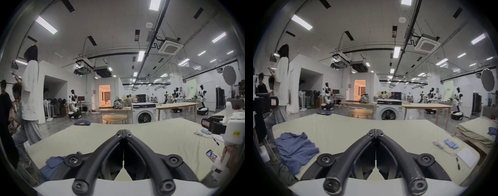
How far away does the pale green desk at 345,132 sit from the point where this was shot? Reply in plain English.
Its depth is about 0.67 m.
From the viewpoint of this shot, is the worktop at 358,132 under 0.56 m away?
no
What's the range from the camera to the spot at 436,85? Reply in plain English.
5.06 m from the camera.
What's the depth to the spot at 431,49? Reply in plain English.
The spot at 431,49 sits about 2.28 m away.
Please tell me the depth of the spot at 331,90 as seen from the camera. Reply in plain English.
Somewhere near 5.33 m.
i need the depth for the spot at 356,42
Reply in plain English.
Around 4.77 m.
Please determine how far apart the pale green desk at 345,132 and the spot at 356,42 are. Reply in plain English.
Roughly 6.65 m.
